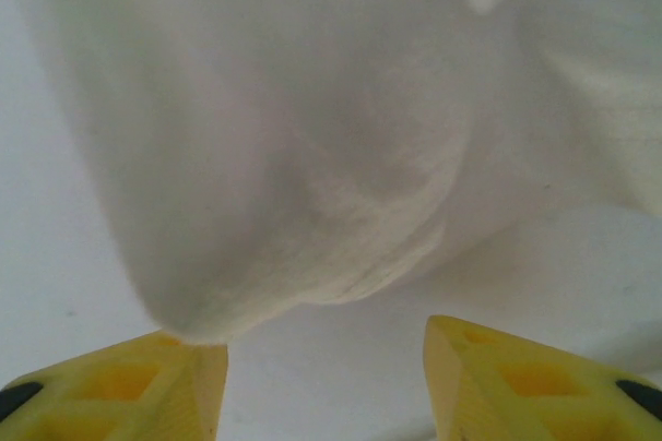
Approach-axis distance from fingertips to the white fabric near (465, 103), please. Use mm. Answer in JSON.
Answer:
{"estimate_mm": 11}
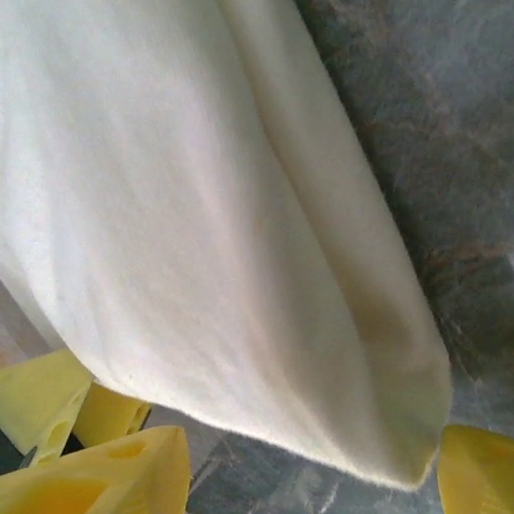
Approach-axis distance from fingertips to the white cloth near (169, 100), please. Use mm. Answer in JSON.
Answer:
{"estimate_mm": 16}
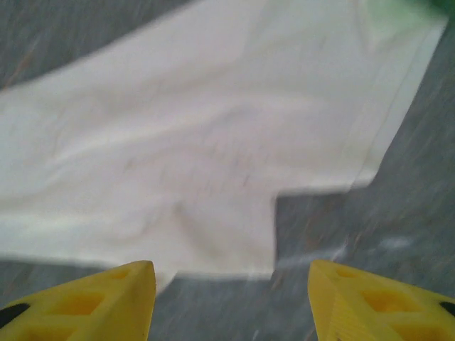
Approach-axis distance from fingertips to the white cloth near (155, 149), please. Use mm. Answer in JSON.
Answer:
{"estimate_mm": 206}
